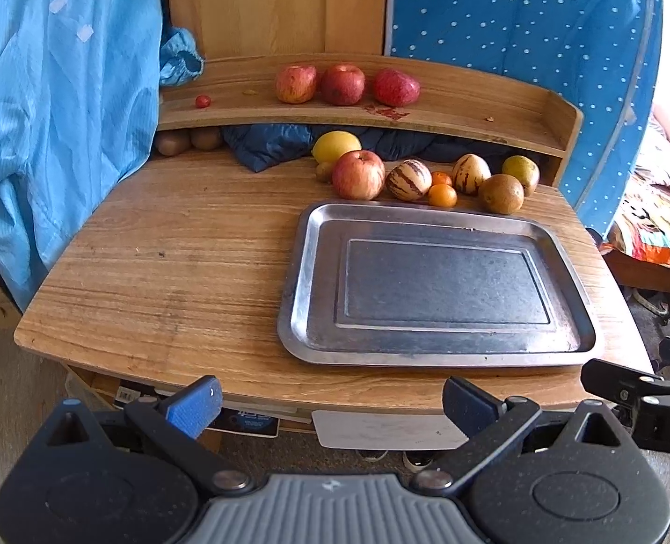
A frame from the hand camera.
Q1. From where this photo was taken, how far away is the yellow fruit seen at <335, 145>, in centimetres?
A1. 42.5

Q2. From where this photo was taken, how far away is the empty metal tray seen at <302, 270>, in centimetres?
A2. 31.3

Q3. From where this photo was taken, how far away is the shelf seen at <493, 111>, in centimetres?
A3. 49.3

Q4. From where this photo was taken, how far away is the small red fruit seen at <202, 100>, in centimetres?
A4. 46.8

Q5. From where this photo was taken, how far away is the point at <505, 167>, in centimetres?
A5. 43.2

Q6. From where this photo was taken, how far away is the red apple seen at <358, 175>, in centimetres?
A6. 37.6

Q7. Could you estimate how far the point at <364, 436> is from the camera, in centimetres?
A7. 32.2

